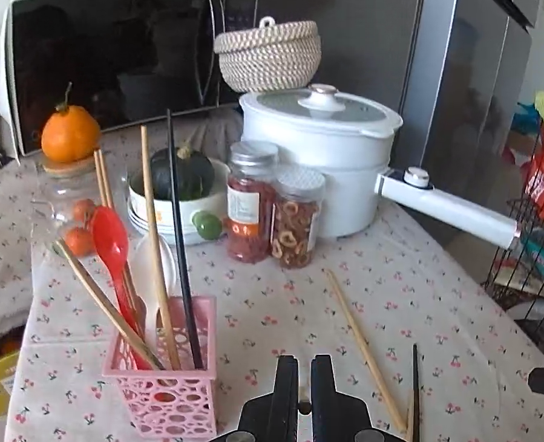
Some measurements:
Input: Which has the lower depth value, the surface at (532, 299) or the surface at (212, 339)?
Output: The closer one is the surface at (212, 339).
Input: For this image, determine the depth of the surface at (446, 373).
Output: The camera is 33.9 cm from the surface at (446, 373).
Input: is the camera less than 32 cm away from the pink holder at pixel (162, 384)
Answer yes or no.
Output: Yes
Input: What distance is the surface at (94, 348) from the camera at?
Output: Roughly 34.0 cm.
